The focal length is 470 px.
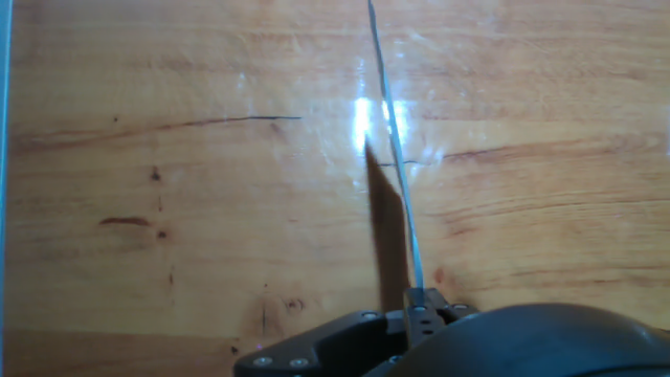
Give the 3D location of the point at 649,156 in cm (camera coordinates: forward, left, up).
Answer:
(56.6, -36.6, 4.0)

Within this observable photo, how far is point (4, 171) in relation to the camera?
0.60 m

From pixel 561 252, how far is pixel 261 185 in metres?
0.37

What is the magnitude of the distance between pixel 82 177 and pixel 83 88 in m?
0.11

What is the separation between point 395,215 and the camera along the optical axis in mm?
578

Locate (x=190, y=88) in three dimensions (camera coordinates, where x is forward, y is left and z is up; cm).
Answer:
(59.1, 18.9, 12.7)

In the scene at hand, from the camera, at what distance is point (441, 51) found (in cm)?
57.9

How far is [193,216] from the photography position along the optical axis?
23.12 inches

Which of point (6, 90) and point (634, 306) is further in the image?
point (6, 90)

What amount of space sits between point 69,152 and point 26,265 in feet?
0.50

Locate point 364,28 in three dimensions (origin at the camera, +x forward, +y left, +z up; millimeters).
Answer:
(584, -28, 199)

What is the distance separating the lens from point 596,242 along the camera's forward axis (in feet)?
1.86

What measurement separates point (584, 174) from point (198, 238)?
47.4cm

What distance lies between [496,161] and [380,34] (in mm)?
211

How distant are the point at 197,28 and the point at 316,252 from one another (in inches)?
12.43

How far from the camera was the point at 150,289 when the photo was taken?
58.7 cm

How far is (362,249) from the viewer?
57.9 centimetres

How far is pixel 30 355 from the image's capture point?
1.933 feet

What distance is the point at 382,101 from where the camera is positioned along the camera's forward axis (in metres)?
0.58

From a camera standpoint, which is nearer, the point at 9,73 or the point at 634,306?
the point at 634,306
